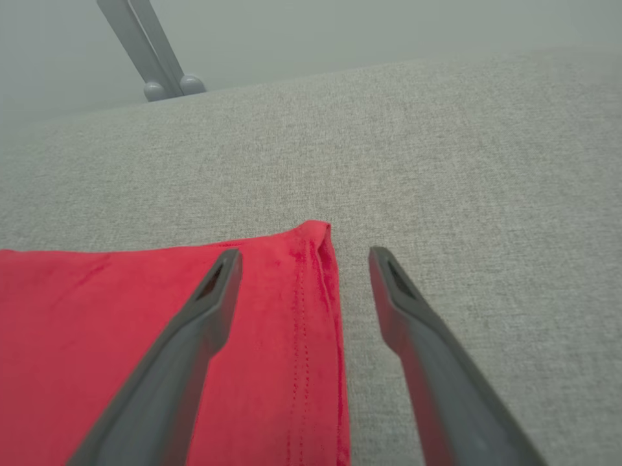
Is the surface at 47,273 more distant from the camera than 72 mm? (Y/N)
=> Y
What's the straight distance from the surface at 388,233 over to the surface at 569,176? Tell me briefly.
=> 105 mm or so.
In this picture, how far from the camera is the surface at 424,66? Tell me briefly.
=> About 253 mm.
